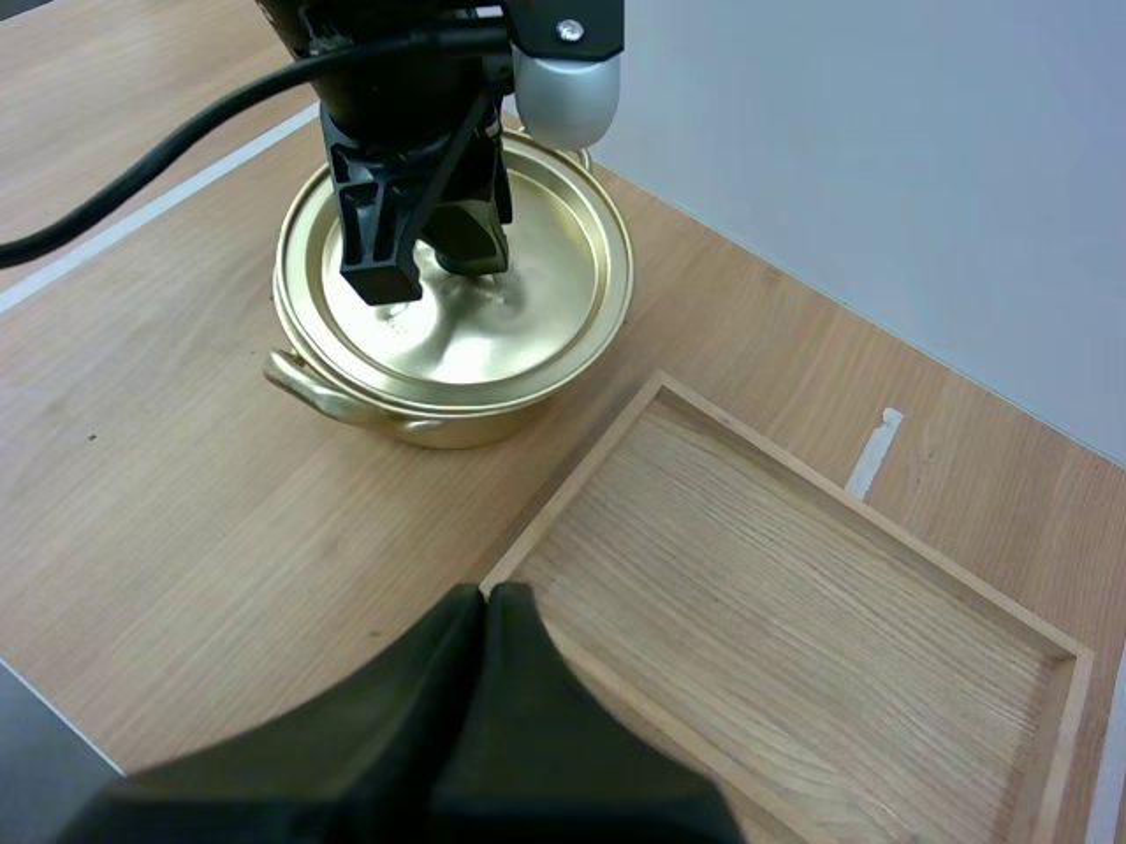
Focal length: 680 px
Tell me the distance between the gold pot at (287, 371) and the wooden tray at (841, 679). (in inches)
11.2 inches.

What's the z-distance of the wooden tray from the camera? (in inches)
12.7 inches.

